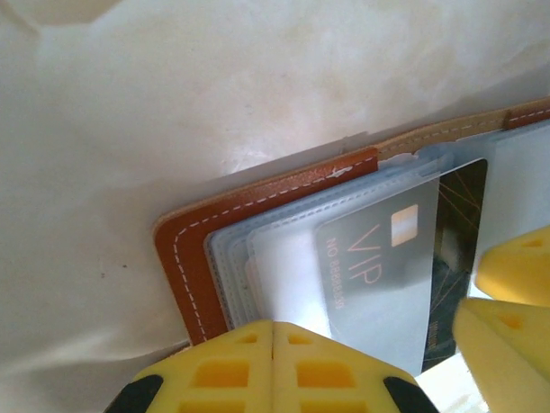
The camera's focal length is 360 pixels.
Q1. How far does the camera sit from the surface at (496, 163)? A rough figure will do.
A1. 10 cm.

